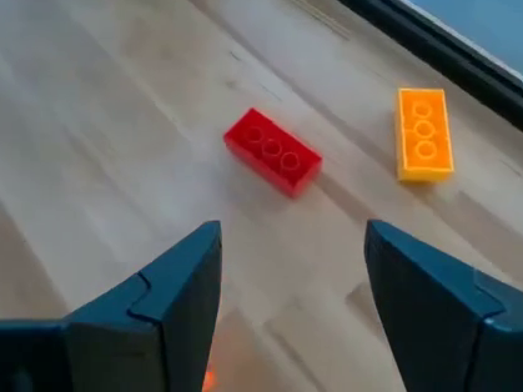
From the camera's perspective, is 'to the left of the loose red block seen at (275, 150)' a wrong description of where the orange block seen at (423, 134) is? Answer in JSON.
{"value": "yes"}
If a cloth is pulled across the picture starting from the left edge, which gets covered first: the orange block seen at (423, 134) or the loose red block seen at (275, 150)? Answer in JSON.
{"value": "the loose red block"}
